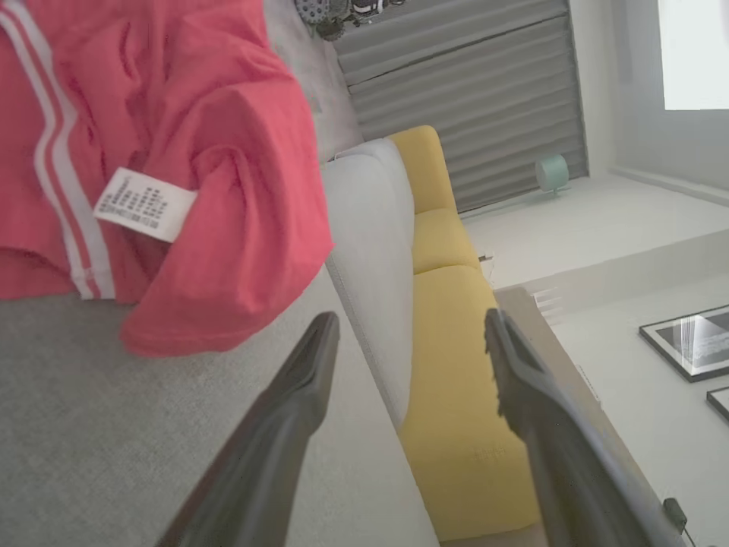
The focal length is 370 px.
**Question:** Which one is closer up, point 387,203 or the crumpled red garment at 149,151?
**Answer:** crumpled red garment at 149,151

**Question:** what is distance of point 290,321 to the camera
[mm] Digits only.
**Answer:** 351

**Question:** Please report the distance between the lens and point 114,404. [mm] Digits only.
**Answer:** 182

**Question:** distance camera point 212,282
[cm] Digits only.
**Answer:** 16.3

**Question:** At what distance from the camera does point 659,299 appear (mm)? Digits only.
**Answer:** 1872

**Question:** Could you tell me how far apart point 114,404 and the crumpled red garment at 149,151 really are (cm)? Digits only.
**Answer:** 11.7

